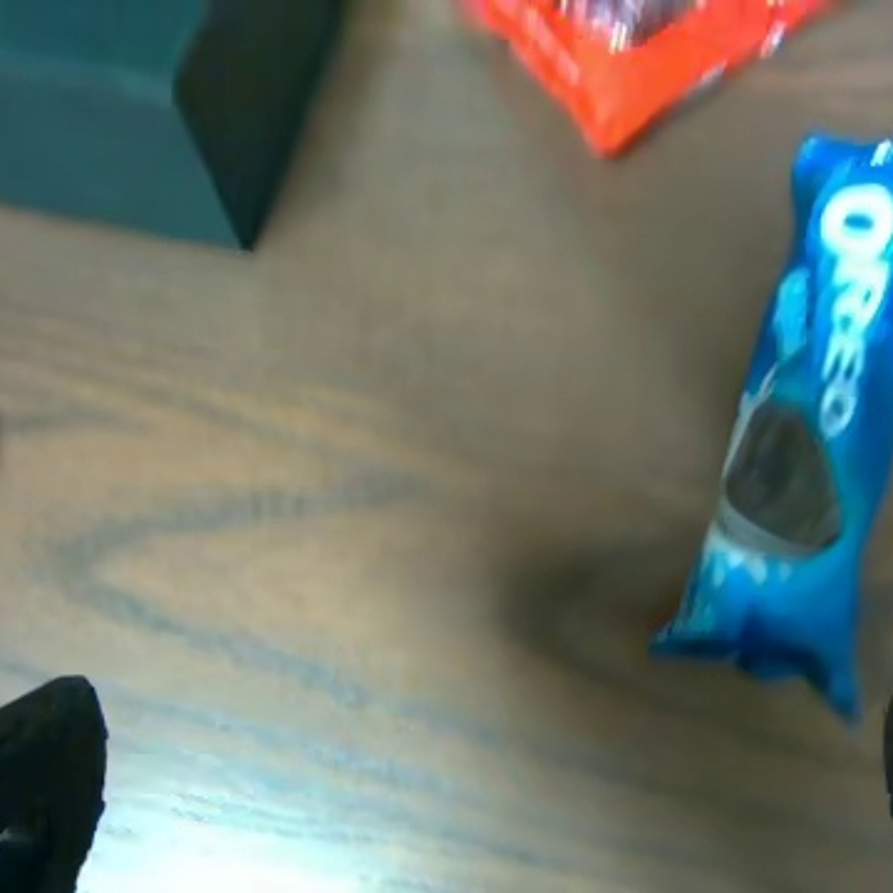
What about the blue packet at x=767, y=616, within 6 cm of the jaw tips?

No

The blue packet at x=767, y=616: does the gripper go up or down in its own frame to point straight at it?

To aim directly at the blue packet at x=767, y=616, the end effector must shift, in its own frame, down.

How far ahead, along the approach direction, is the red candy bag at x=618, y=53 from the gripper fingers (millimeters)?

241 mm in the pointing direction.

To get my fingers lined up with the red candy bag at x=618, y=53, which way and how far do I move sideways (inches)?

1.8 in right to line up with the red candy bag at x=618, y=53.

